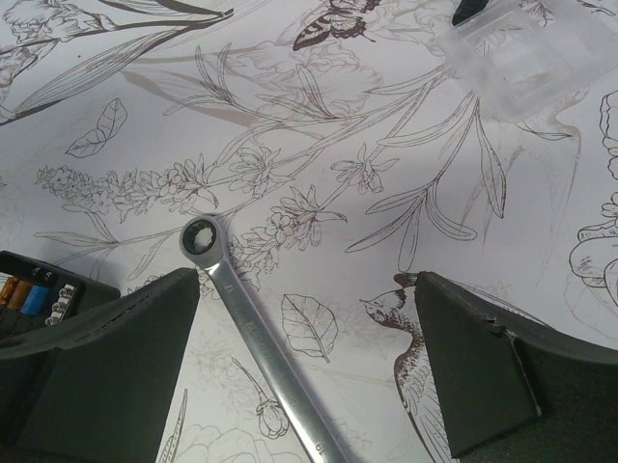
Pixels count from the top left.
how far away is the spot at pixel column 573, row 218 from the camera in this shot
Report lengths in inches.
About 8.8 inches from the camera.
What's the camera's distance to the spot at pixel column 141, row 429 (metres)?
Approximately 0.101 metres.
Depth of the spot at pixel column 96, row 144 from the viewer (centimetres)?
About 32.6 centimetres.
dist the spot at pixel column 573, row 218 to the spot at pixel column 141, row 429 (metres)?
Roughly 0.245 metres in a straight line.
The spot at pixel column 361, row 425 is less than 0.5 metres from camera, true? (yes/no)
Yes
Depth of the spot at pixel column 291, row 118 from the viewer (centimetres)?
The spot at pixel column 291, row 118 sits about 28.9 centimetres away.
